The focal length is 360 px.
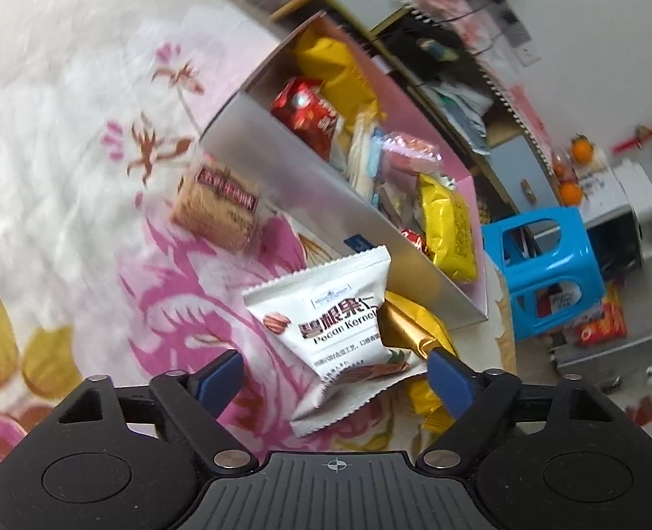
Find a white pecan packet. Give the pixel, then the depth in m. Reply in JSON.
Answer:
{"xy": [332, 319], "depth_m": 0.163}

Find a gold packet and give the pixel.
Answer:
(414, 323)

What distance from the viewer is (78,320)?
0.400 feet

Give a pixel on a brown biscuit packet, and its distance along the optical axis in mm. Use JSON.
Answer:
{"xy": [217, 206], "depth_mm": 167}

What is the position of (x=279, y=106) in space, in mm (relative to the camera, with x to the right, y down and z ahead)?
(-26, -88, 185)

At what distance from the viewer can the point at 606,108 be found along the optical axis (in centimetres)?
101.8

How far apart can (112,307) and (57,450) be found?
93mm

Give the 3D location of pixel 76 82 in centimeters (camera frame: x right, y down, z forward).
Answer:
(-14.1, -10.2, 14.6)

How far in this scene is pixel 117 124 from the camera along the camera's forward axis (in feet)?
0.525

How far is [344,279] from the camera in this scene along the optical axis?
0.586 feet

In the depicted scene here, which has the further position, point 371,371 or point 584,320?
point 584,320

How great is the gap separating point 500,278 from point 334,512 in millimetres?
502

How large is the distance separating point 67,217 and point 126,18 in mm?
161

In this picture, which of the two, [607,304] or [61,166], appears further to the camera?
[607,304]

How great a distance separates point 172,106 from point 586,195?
5.116ft

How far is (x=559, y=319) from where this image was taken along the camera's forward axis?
1077mm

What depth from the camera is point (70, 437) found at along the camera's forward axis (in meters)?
0.056

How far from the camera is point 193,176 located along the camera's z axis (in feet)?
0.539

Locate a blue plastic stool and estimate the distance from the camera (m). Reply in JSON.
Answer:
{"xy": [544, 272], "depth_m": 0.948}

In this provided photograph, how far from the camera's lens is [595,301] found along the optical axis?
973 mm

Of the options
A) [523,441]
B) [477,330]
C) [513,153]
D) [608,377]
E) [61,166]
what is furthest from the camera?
[608,377]
